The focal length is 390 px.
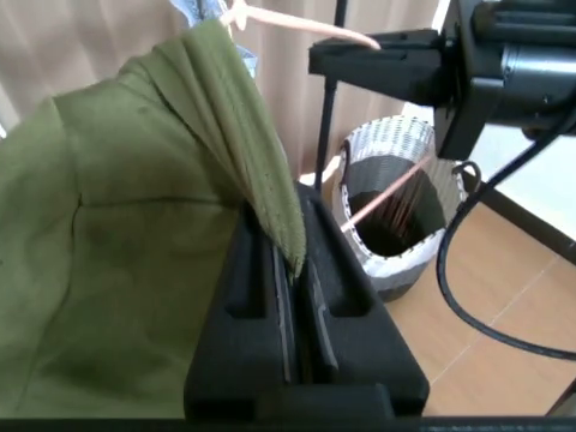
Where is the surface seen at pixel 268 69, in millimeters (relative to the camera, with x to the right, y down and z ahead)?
(-52, -377, 1007)

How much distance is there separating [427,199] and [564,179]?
1.730ft

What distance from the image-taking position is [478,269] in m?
1.501

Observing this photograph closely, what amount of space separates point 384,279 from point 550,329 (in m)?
0.737

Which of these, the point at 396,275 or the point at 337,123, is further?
the point at 337,123

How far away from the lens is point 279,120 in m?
1.175

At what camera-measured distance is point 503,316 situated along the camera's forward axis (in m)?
1.398

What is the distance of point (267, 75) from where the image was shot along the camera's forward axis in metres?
1.019

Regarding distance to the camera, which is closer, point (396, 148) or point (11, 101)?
point (11, 101)

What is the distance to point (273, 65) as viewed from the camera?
3.313 feet

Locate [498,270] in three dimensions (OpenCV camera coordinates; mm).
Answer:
(766, 200, 1506)

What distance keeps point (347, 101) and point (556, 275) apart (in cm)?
99.8

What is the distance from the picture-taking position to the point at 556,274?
151.7cm

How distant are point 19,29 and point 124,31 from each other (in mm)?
174

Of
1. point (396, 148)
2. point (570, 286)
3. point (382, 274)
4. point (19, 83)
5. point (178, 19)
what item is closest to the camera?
point (19, 83)

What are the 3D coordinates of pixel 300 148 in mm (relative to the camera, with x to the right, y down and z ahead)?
(40, -229, 1334)

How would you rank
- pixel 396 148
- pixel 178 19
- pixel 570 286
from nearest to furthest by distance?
1. pixel 178 19
2. pixel 396 148
3. pixel 570 286

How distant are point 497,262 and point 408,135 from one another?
0.667 metres

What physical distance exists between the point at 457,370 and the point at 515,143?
2.745 ft

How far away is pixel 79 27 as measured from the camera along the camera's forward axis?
642 millimetres

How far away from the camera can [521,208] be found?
1.609m

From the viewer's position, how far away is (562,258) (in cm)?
156.6

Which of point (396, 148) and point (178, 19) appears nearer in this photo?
point (178, 19)
